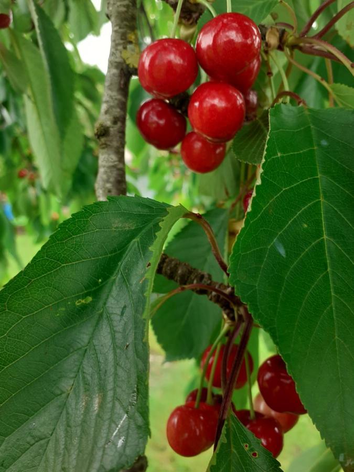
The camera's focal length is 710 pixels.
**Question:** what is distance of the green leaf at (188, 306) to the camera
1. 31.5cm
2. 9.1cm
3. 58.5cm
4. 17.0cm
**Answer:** 1.

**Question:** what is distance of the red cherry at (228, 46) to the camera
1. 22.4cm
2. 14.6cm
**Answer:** 1.

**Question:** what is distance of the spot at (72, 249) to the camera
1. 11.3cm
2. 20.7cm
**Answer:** 2.

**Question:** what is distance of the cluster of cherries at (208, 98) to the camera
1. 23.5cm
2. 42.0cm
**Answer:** 1.

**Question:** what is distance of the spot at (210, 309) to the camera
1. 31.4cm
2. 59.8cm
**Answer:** 1.

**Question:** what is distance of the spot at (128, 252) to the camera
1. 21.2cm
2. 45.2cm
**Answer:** 1.

